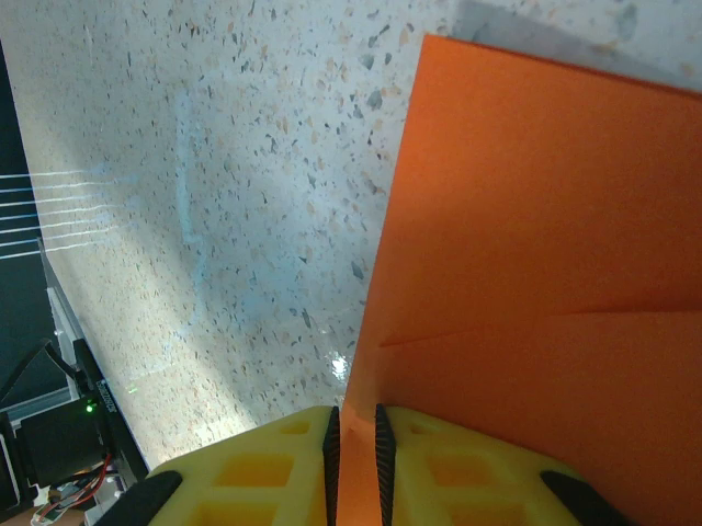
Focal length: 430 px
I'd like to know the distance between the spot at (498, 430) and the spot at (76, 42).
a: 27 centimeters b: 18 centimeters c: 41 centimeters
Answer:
a
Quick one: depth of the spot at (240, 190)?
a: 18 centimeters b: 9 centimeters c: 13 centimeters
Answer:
c
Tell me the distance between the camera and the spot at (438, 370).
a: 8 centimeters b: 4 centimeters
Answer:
a
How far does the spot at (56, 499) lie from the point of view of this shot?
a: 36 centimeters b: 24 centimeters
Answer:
a
